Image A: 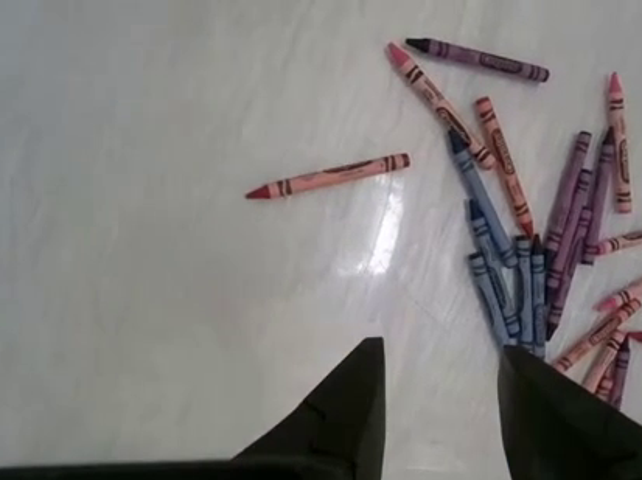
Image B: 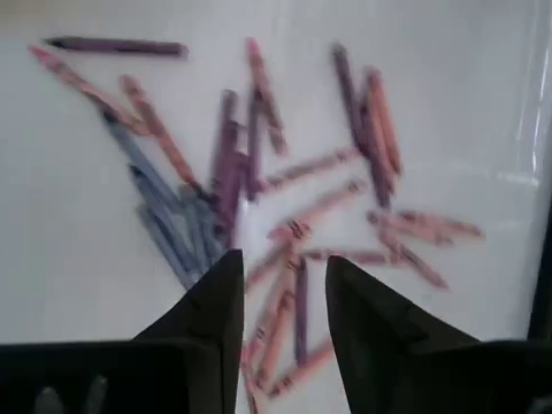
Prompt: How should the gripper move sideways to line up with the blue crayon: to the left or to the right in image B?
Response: Left.

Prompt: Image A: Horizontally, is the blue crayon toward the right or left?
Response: Right.

